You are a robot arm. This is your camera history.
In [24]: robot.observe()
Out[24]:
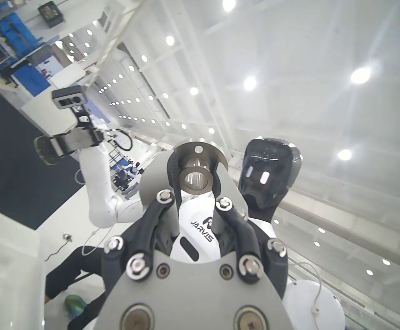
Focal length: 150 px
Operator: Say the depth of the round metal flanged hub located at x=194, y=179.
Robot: 0.13 metres
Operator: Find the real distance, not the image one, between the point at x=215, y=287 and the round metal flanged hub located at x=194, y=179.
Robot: 0.09 metres
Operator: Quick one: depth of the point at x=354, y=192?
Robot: 3.89 metres
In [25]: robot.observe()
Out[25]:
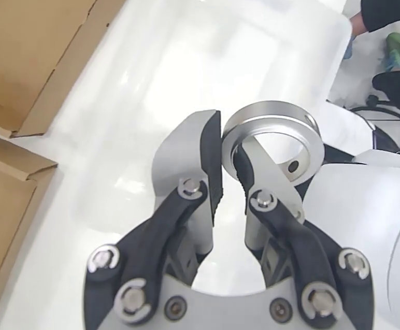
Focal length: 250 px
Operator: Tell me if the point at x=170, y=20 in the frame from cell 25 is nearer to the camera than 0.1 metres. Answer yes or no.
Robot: no
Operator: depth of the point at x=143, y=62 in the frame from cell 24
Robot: 5.50 metres
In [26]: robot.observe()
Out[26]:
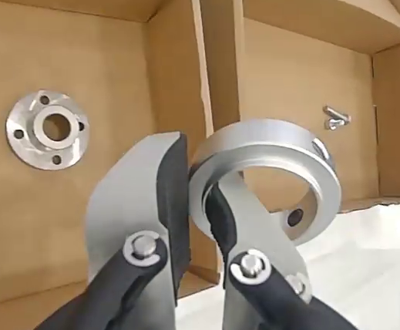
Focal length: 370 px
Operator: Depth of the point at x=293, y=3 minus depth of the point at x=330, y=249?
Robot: -0.08 metres
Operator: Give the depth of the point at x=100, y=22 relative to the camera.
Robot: 0.29 metres
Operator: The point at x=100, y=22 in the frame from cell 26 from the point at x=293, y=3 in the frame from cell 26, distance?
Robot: 0.20 metres
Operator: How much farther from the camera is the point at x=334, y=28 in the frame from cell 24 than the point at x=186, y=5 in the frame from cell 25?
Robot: 1.90 metres
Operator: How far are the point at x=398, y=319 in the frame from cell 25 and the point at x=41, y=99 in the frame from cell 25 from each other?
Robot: 0.46 metres
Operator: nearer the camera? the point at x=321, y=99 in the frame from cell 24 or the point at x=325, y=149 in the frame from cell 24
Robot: the point at x=321, y=99 in the frame from cell 24
